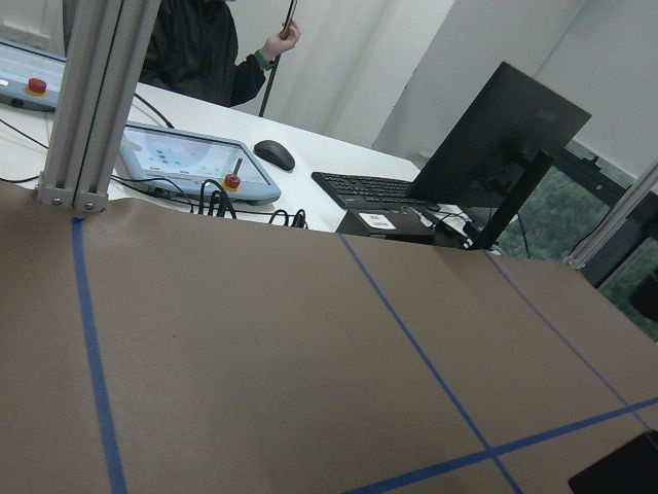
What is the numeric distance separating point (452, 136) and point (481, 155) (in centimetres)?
11.3

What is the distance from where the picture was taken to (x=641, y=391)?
735 millimetres

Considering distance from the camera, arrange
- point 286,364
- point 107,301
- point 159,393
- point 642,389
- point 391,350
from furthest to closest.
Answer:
1. point 642,389
2. point 391,350
3. point 286,364
4. point 107,301
5. point 159,393

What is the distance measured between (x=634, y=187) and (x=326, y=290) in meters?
0.804

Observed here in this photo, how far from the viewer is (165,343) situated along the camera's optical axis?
43.6 centimetres

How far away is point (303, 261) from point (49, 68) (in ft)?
1.994

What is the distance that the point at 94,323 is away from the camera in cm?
41.9

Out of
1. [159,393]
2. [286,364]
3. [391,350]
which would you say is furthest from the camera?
[391,350]

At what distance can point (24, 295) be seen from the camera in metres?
0.410

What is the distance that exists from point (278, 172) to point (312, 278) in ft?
1.367

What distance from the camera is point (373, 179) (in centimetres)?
109.6

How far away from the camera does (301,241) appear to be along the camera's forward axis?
640mm

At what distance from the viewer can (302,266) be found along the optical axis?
1.977 ft

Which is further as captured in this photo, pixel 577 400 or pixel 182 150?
pixel 182 150

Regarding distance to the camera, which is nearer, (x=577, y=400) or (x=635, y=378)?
(x=577, y=400)

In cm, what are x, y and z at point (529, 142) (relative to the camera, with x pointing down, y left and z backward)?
(-22.8, -43.0, -102.1)

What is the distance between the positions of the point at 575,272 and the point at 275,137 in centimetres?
69.0

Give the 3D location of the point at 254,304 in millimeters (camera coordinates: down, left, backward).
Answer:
(60, 81, -519)

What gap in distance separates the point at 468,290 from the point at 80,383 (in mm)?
545

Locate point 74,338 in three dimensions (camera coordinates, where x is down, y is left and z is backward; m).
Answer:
(0.075, 0.214, -0.402)

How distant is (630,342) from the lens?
84.0cm

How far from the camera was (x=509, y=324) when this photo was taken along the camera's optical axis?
712mm

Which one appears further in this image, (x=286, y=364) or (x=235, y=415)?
(x=286, y=364)
